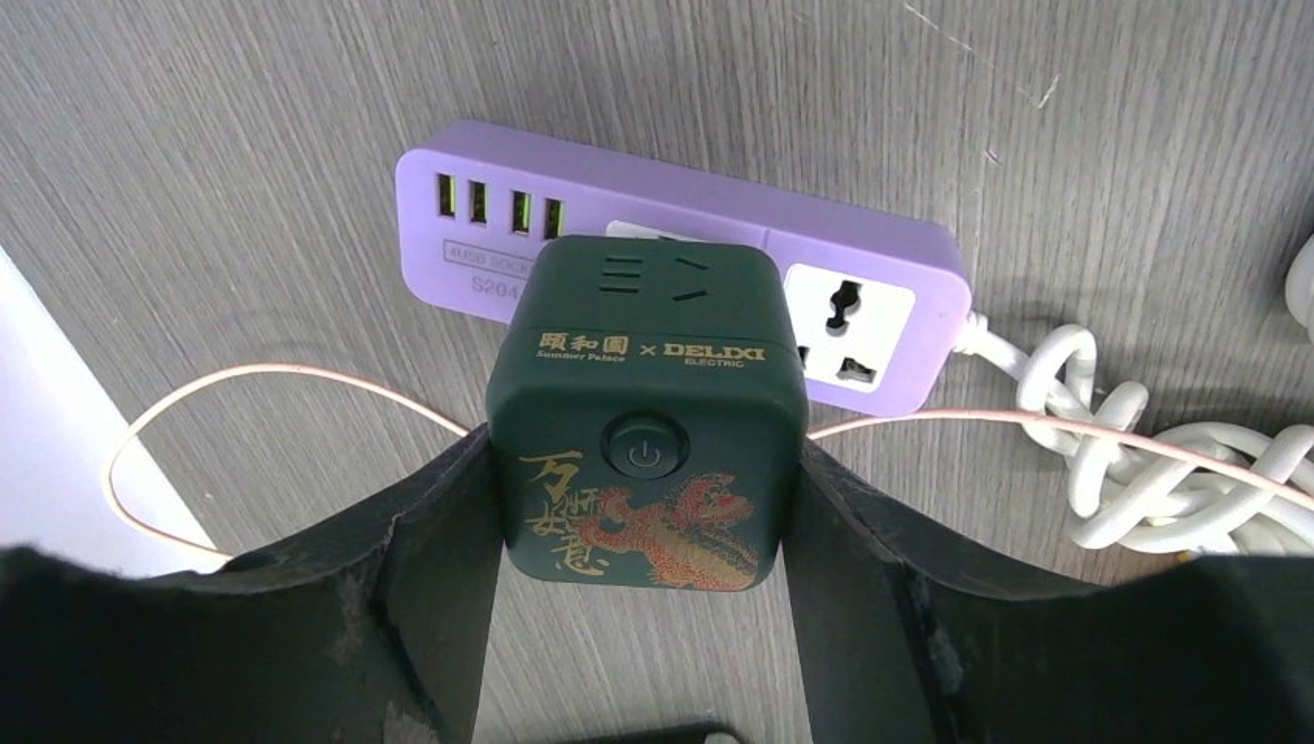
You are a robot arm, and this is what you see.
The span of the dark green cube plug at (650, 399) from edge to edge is 5.5cm.
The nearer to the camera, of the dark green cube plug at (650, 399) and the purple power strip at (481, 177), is the dark green cube plug.
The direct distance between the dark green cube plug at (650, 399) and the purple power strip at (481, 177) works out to 9.8cm.
